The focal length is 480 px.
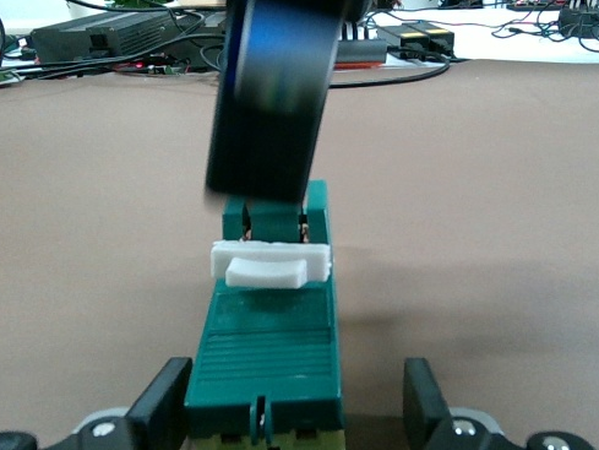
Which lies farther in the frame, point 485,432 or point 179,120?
point 179,120

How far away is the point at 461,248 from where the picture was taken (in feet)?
0.78

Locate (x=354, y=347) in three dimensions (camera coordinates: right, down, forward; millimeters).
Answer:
(22, 48, 184)

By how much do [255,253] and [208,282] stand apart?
8.0cm

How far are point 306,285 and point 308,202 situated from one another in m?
0.04

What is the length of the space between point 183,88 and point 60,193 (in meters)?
0.27

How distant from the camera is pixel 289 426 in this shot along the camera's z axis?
0.13 m

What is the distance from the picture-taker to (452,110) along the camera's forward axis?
43.0 cm

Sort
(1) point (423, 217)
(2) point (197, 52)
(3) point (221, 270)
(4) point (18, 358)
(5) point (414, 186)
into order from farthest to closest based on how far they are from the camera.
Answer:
(2) point (197, 52) → (5) point (414, 186) → (1) point (423, 217) → (4) point (18, 358) → (3) point (221, 270)

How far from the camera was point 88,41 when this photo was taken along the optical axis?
65.9 centimetres

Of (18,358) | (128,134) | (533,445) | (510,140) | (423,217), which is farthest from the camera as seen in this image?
(128,134)

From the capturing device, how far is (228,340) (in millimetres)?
152

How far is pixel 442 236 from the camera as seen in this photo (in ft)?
0.81

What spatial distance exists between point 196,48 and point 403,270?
0.50m

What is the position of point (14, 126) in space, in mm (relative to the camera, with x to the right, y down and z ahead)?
(-267, -92, 464)

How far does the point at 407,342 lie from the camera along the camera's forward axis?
7.22 inches

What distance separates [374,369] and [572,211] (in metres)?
0.17

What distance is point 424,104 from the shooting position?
1.477 feet

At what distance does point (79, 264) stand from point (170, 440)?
142mm

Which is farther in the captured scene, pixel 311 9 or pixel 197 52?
pixel 197 52

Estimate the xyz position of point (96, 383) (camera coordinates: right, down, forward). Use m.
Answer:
(-0.074, 0.058, 0.180)

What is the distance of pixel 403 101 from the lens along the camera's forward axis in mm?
466

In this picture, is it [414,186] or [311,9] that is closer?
[311,9]
